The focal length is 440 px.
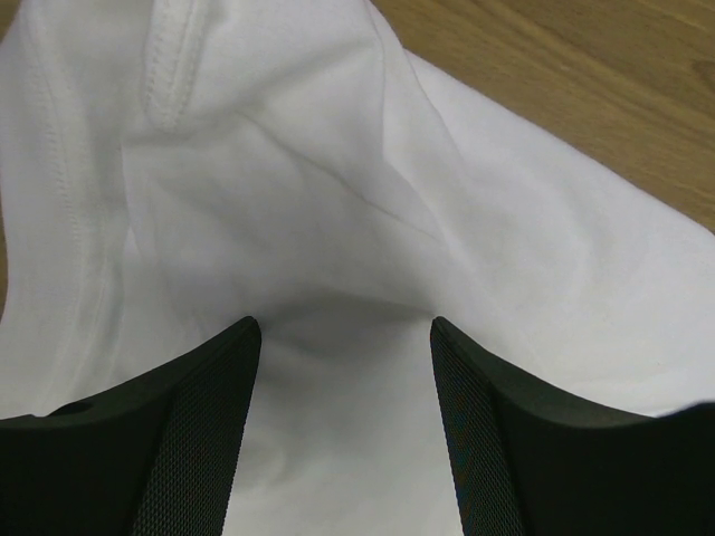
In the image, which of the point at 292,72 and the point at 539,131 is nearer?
the point at 292,72

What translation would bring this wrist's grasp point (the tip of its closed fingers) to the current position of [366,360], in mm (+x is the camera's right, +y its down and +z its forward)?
(9, 14, 16)

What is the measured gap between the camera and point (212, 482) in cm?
10.4

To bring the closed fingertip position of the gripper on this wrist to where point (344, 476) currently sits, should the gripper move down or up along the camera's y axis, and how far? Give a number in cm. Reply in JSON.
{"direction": "down", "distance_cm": 6.2}

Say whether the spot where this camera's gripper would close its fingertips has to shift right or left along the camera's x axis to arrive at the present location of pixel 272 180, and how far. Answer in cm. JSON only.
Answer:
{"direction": "left", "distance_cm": 2.2}

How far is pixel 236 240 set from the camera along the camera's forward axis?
144 millimetres

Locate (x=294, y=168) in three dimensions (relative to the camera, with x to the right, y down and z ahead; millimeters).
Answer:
(-21, -34, 142)

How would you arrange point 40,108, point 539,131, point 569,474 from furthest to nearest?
point 539,131, point 40,108, point 569,474

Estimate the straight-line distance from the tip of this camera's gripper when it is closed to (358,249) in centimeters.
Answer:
2.7

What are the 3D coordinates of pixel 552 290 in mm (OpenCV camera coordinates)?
(77, 7, 174)

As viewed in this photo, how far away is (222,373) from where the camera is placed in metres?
0.11

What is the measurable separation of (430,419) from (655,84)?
0.512 ft

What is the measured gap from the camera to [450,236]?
15.9 centimetres

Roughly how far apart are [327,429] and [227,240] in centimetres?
8.1

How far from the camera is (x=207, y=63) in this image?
12.8cm

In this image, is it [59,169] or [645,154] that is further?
[645,154]

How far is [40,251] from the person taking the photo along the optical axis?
5.34 inches

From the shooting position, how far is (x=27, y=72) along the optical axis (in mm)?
121

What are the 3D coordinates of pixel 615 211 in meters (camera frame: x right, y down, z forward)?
(0.101, -0.025, 0.173)

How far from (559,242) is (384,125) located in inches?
3.23

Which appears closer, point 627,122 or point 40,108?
point 40,108

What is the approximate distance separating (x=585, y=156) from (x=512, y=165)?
0.104ft

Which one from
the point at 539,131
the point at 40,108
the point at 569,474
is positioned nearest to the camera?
the point at 569,474

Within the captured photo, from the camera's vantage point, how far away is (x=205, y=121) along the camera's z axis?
134mm

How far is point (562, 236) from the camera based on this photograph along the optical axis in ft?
0.55

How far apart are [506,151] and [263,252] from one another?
0.09 m

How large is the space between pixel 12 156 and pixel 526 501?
0.16 metres
